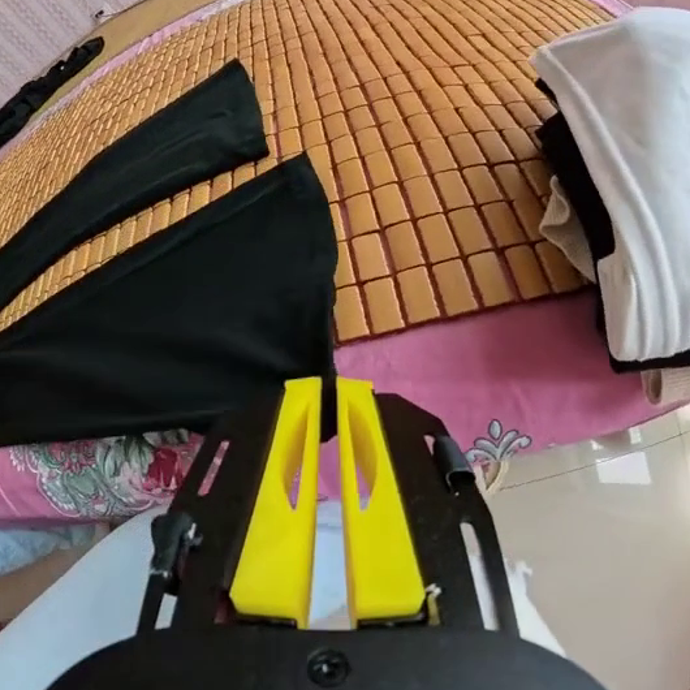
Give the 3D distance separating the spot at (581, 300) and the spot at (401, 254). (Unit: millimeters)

110

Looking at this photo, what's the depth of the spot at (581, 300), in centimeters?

18.4

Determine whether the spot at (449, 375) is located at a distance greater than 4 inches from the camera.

yes

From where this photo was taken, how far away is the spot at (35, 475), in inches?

9.6

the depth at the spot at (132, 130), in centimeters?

37.7

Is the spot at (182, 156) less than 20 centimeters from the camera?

no

